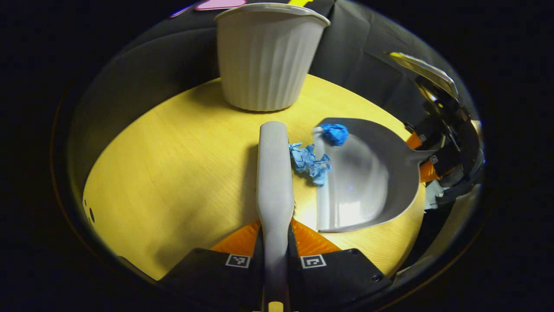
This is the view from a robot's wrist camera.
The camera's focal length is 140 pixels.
Give me the range from the camera to pixel (243, 176). In cm, please. Just the number. 18.3
How far is pixel (206, 177) from me, looking through this camera? In cm, please. Just the number. 17.6
When you look at this picture and think about how far things are from the camera, which would you say is nearer, pixel (222, 249) or pixel (172, 178)? pixel (222, 249)
Straight-line distance, pixel (222, 249) to pixel (206, 177)? In cm, please. Just the number. 12.4
Where along the depth axis is pixel (249, 120), counting from the camera? In cm, please. Just the number. 24.5
